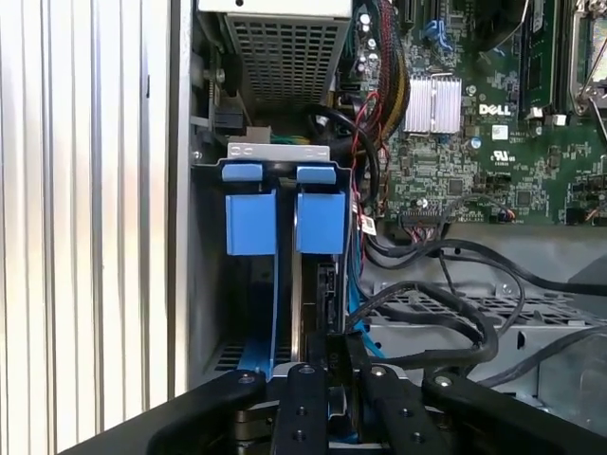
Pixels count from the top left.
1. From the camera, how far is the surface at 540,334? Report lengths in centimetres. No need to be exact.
Around 23 centimetres.
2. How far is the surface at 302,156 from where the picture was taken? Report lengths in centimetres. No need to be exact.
Looks like 16 centimetres.
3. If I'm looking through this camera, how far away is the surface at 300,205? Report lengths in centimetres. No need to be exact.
Its depth is about 16 centimetres.
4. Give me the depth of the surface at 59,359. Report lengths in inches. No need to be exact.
That's 12 inches.
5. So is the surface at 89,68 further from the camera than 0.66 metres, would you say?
no
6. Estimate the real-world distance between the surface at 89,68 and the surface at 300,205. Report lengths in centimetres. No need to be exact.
26 centimetres or so.
